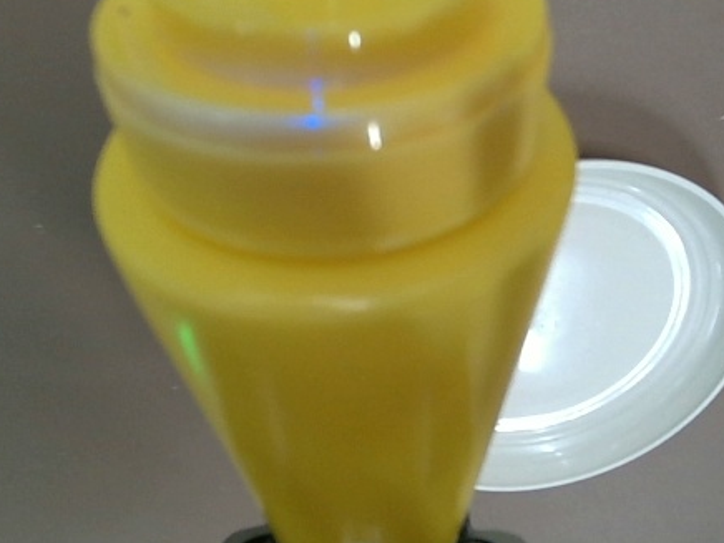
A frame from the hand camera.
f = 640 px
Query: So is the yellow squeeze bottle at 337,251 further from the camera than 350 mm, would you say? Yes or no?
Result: No
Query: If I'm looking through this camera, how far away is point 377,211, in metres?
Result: 0.183 m
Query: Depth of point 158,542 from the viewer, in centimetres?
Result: 39.5 cm
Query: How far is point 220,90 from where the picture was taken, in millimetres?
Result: 177 mm
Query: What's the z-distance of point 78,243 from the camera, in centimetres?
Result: 28.6 cm
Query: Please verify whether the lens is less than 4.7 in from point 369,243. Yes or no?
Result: No
